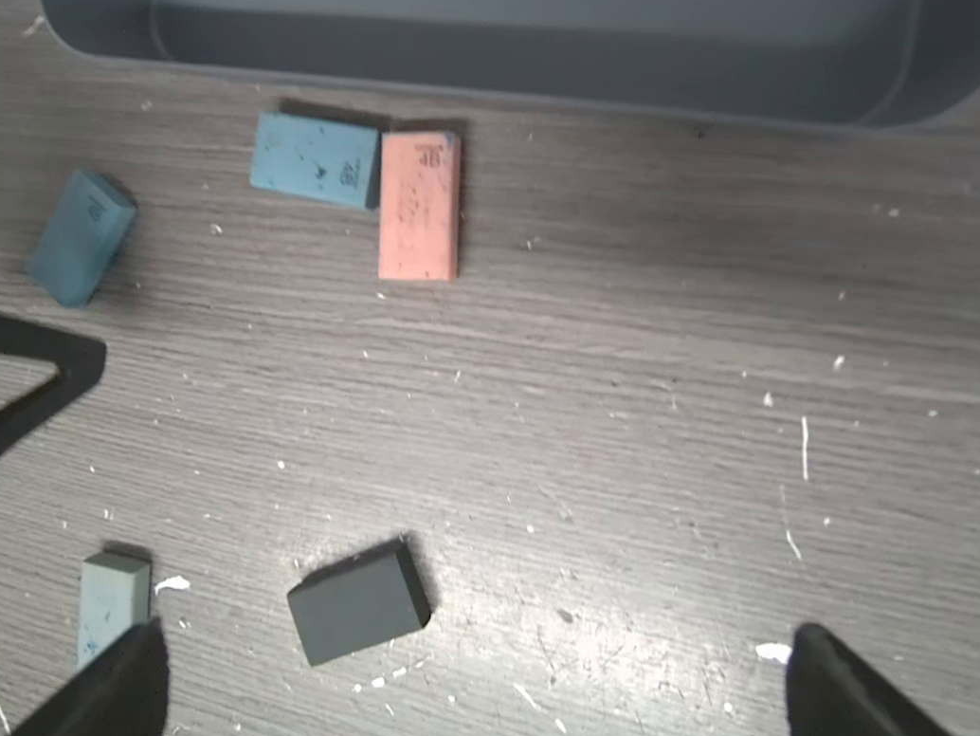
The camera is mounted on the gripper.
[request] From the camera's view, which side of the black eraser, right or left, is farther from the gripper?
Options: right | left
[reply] left
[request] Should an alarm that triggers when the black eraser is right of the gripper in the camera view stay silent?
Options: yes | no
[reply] yes
